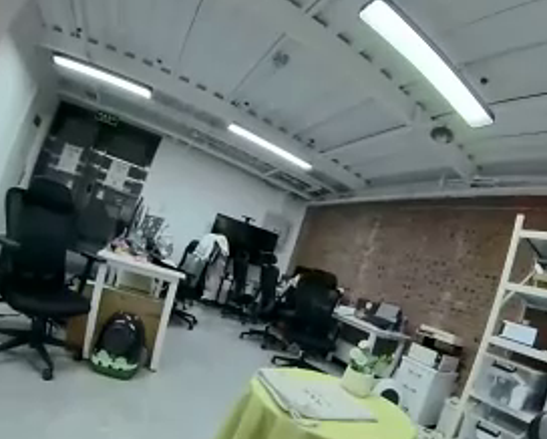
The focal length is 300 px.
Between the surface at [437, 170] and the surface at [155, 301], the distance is 3.42 m.
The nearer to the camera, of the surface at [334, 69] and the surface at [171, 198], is the surface at [334, 69].
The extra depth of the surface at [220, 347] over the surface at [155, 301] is 0.96 m.
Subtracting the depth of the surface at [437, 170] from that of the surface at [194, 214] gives 1.52 m.
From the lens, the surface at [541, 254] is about 1.95 m away.
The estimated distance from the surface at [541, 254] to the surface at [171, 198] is 4.86 m.
